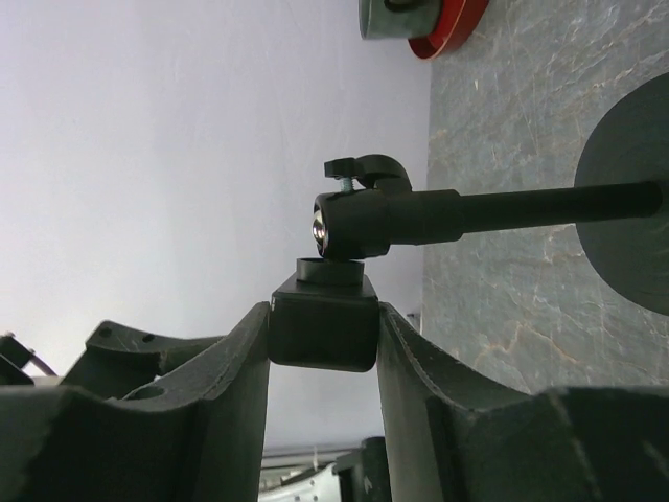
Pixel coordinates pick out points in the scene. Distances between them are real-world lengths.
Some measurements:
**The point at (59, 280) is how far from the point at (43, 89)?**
29.8 centimetres

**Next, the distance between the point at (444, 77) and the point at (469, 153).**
12.3 centimetres

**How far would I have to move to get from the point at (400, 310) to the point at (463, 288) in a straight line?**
27.5 centimetres

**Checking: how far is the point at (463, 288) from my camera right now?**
47.7 centimetres

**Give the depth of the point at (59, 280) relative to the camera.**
67.1 centimetres

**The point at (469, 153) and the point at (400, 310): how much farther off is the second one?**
30.7 centimetres

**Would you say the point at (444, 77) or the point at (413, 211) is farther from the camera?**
the point at (444, 77)

